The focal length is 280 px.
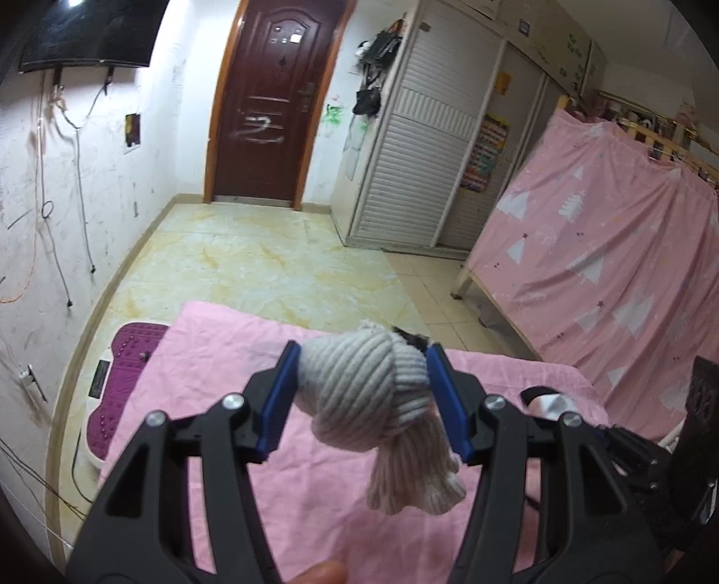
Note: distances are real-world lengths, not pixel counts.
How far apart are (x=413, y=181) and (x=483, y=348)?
124.2cm

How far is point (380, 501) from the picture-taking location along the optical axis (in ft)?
0.371

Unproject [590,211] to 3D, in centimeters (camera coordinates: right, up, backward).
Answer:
(117.3, 37.5, -103.3)

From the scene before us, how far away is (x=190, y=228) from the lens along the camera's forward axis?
171.2 centimetres

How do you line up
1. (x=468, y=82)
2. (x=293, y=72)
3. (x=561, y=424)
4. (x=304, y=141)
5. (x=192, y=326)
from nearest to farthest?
1. (x=561, y=424)
2. (x=192, y=326)
3. (x=468, y=82)
4. (x=293, y=72)
5. (x=304, y=141)

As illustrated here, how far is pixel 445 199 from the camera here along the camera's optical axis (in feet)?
6.725

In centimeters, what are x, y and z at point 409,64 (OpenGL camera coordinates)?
(29.0, 139.2, -133.0)

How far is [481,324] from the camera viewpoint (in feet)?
5.647

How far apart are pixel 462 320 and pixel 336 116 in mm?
1848

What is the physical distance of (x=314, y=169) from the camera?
223.3 cm

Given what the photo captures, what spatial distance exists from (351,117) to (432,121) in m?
0.724

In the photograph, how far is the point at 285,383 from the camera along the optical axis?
91mm

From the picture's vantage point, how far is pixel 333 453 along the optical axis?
0.182 meters

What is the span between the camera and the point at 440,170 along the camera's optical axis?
1880 millimetres

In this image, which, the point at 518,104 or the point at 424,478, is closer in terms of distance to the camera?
the point at 424,478

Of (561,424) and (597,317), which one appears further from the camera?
(597,317)

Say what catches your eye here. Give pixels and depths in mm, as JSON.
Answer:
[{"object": "knotted grey ribbed sock", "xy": [366, 407], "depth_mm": 97}, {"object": "pink sheet", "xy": [216, 360], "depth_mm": 216}]

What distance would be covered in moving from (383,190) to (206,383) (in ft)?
6.094
